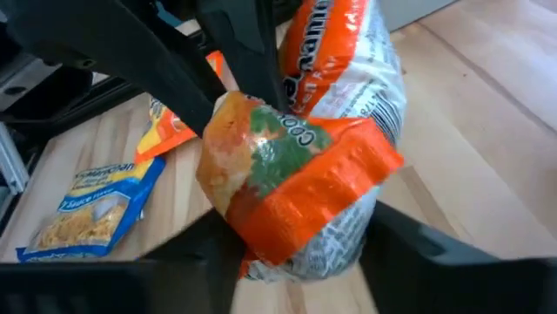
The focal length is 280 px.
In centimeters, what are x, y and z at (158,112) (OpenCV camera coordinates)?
(-14.4, -5.4, 34.6)

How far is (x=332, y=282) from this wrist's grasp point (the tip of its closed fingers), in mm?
110

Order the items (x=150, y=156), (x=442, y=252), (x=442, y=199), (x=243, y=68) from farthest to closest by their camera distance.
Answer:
(x=150, y=156)
(x=442, y=199)
(x=243, y=68)
(x=442, y=252)

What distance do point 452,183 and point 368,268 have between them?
0.483ft

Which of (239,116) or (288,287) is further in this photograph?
(288,287)

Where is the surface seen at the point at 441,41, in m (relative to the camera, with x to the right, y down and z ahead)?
(0.165, -0.115, 0.281)

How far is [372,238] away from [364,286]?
11.9cm

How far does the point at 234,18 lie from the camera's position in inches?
3.10

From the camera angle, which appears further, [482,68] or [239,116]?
[482,68]

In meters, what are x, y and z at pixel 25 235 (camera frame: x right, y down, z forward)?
(-0.313, 0.099, 0.351)

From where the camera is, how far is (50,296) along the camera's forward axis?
0.113 feet

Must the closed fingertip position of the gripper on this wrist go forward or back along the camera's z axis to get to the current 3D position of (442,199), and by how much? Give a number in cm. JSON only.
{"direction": "forward", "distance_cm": 8.7}

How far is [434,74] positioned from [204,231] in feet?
0.88

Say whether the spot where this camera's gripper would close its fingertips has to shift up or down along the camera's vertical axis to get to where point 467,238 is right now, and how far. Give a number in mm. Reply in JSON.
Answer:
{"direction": "down", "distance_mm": 33}

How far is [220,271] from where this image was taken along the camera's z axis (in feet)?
0.22

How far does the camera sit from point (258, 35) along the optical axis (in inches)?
3.13

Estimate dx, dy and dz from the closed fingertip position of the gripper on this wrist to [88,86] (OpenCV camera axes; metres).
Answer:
(-0.100, -0.052, 0.024)

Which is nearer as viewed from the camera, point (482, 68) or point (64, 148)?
point (482, 68)

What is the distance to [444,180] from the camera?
0.668 feet

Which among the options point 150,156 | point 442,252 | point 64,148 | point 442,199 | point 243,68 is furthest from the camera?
point 64,148

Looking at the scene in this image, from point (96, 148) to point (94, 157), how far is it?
0.02 meters

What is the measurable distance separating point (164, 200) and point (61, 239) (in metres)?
0.10

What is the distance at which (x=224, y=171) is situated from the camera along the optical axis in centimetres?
7.3

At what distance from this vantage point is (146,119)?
0.41 metres

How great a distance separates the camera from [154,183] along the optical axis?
314 mm

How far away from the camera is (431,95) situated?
24.9 centimetres

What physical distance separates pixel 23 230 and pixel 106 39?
0.41m
